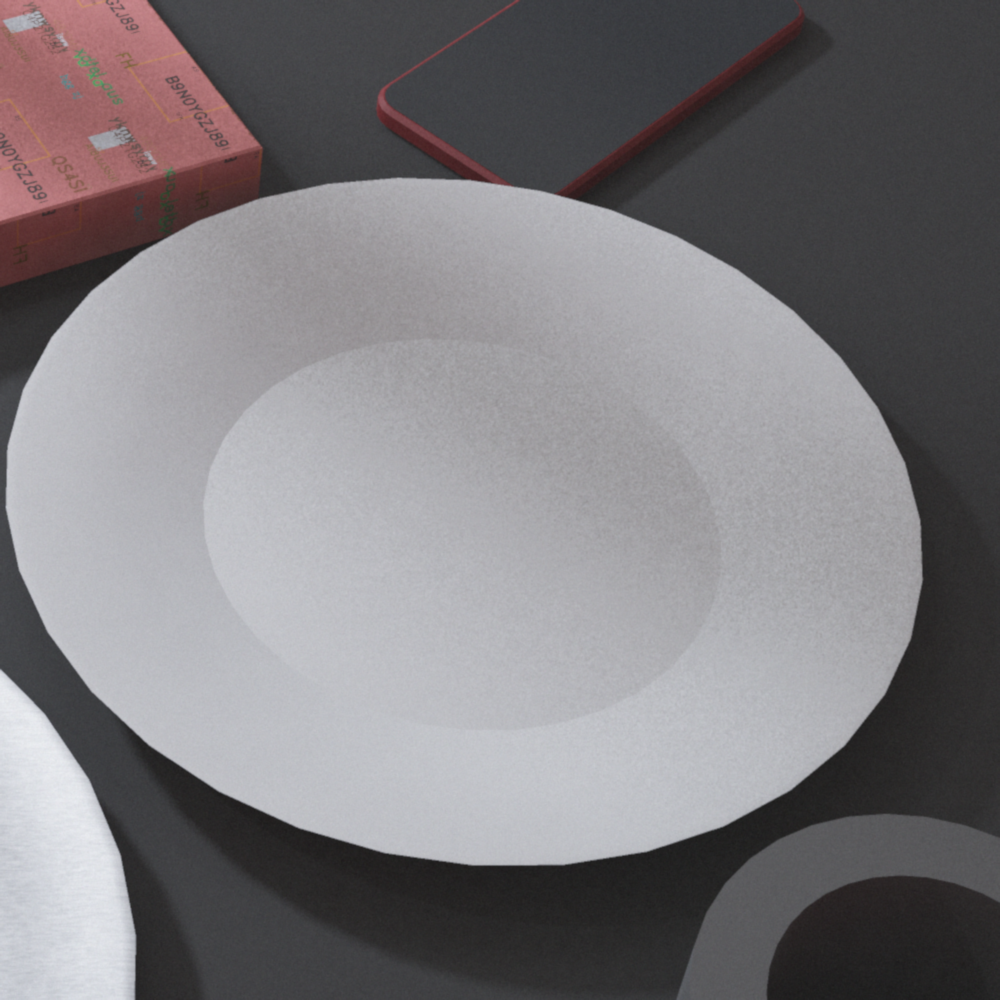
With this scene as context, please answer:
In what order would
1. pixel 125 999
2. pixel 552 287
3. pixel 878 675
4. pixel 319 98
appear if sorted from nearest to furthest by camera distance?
pixel 125 999 → pixel 878 675 → pixel 552 287 → pixel 319 98

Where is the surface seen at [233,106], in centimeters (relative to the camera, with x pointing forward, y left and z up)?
(88.0, 8.5, 12.5)

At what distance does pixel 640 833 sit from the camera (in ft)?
2.25

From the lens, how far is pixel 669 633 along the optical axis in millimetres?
750

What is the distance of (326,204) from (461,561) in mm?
132

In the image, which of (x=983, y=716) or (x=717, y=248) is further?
(x=717, y=248)

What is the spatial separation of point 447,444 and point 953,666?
155 millimetres

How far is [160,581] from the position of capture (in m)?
0.73

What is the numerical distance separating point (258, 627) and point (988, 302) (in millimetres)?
270

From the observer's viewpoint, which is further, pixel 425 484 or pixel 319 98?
pixel 319 98

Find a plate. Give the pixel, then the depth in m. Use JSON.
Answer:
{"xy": [464, 522], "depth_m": 0.768}

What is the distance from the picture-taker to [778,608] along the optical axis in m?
0.75

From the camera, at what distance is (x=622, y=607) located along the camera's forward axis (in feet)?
2.48

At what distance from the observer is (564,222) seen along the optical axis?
0.84 m

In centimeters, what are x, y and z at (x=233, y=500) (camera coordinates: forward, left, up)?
(76.2, 7.3, 0.0)

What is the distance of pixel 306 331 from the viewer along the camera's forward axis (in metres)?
0.81

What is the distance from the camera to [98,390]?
30.22 inches

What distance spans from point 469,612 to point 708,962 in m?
0.15
